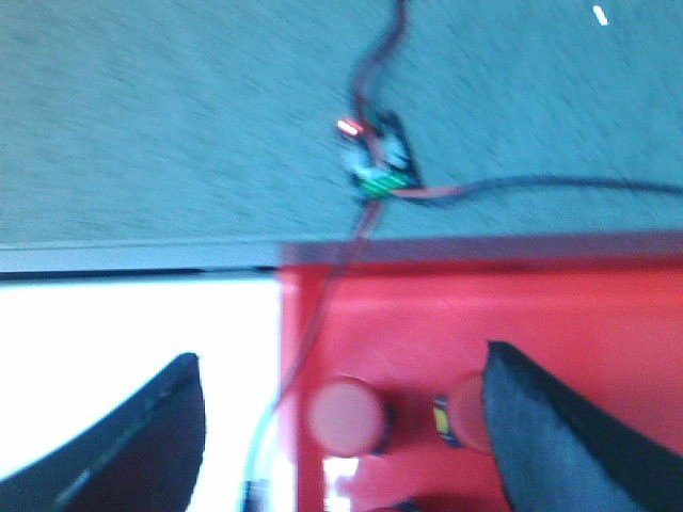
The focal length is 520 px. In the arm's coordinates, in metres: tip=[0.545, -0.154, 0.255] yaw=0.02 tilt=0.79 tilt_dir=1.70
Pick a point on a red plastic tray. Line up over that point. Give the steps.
Red plastic tray: pixel (409, 328)
Spot straight below the gripper: (386, 438)
Error right in the image ≈ 0.015 m
Error up in the image ≈ 0.071 m
Image right, in the arm's axes = (cos(yaw), sin(yaw)) = (cos(0.02), sin(0.02)) = (1.000, 0.020)
Image up, in the arm's axes = (-sin(yaw), cos(yaw)) = (-0.020, 1.000)
Move = error right · image right + error up · image up = 0.015 · (1.000, 0.020) + 0.071 · (-0.020, 1.000) = (0.014, 0.071) m
Target = tip + move = (0.545, -0.154) + (0.014, 0.071) = (0.559, -0.083) m
Length of the move = √(0.014² + 0.071²) = 0.072 m
Lined up before the move (within 0.02 m)? 0.072 ≥ 0.02, so no
